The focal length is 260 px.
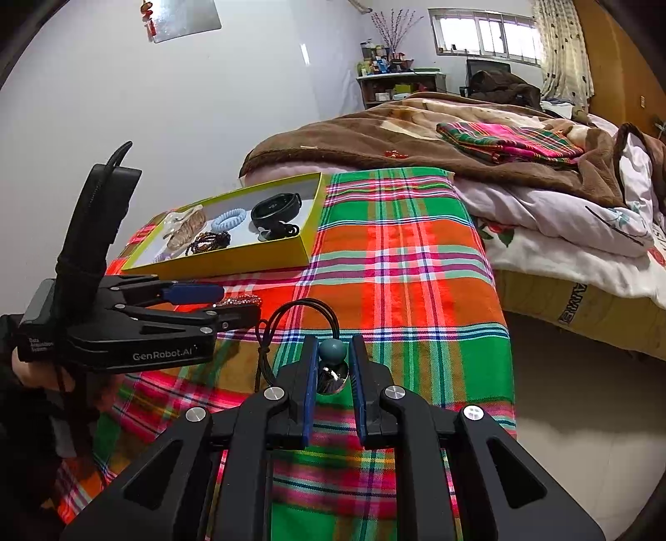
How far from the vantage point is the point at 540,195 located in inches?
12.29

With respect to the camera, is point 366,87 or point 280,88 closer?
point 280,88

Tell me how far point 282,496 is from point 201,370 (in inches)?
4.49

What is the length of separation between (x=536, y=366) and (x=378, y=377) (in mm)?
585

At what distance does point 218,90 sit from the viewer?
0.905m

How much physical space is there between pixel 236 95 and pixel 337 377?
4.643 ft

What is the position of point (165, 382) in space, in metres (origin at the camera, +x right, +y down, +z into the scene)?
(-0.136, 0.085, 0.166)

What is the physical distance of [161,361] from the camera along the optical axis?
0.342 feet

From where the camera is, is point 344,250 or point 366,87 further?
point 366,87

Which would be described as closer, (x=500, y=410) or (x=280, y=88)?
(x=500, y=410)

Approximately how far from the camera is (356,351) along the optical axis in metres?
0.106

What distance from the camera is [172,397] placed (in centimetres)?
15.5

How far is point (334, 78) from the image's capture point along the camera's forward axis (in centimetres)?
154.6

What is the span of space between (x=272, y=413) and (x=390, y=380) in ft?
0.145

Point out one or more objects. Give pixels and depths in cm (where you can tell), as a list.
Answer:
- hair clip (241, 300)
- box (233, 259): 23.3 cm
- floor (574, 395)

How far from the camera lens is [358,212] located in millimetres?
279

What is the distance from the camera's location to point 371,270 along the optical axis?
0.681 ft

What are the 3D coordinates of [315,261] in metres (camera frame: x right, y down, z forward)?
(-0.014, -0.016, 0.234)
